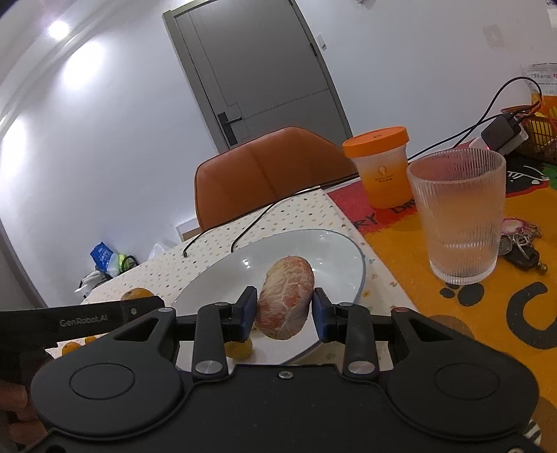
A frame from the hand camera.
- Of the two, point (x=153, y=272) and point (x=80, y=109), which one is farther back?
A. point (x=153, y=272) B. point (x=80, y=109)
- B
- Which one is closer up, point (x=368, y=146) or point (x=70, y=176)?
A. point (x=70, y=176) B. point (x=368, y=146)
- B
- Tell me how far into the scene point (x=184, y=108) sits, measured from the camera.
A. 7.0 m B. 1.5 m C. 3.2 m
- B
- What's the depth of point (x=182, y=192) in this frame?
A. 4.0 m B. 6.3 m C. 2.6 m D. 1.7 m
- D
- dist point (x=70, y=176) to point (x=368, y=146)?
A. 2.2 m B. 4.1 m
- A
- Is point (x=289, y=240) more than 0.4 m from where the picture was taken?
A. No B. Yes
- A
